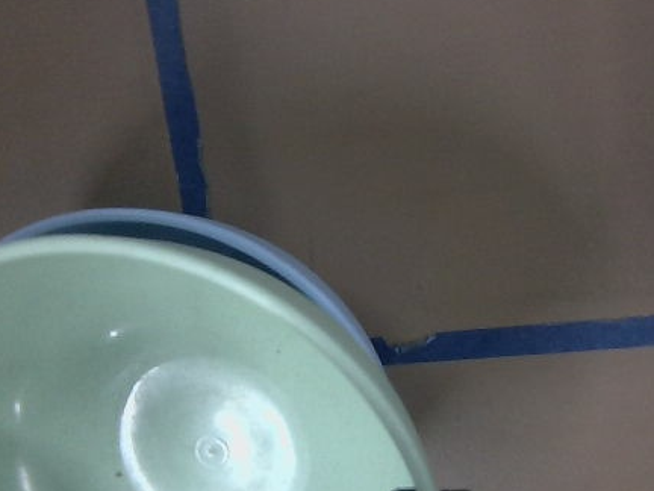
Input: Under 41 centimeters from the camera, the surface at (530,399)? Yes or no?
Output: yes
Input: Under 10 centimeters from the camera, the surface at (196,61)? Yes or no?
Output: no
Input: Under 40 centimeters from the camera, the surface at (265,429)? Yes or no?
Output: yes
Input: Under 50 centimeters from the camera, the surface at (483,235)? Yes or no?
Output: yes
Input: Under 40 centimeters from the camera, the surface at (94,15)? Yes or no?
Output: yes
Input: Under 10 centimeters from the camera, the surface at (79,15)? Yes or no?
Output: no
